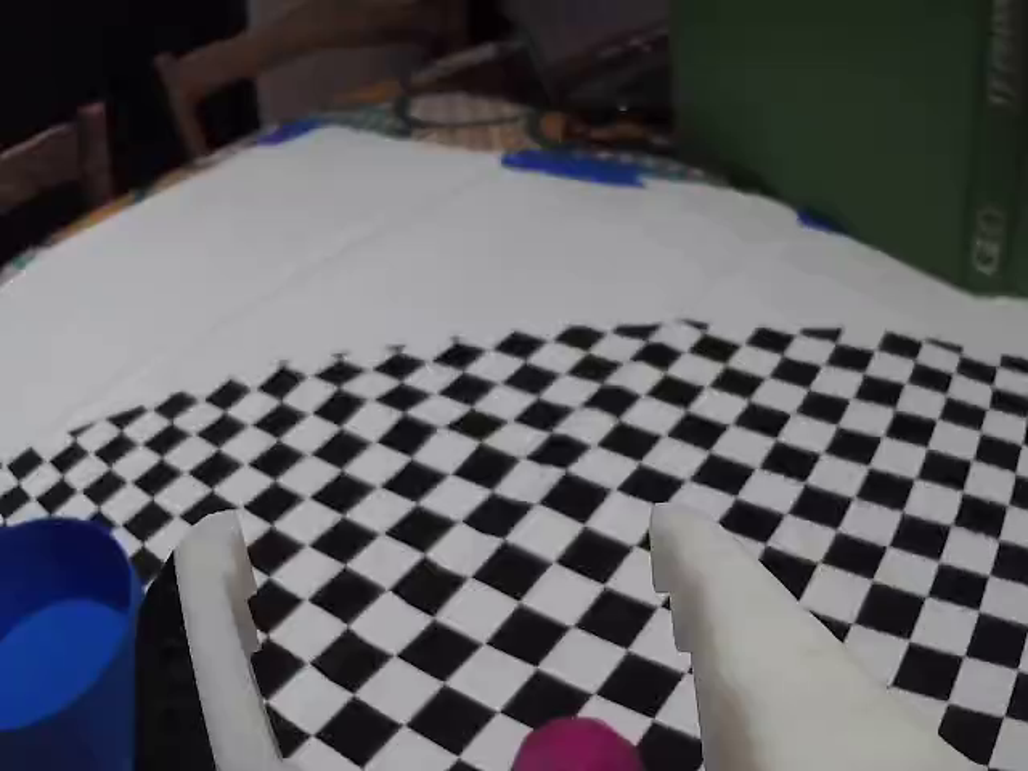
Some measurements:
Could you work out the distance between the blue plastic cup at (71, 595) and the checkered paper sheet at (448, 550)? 15.2 cm
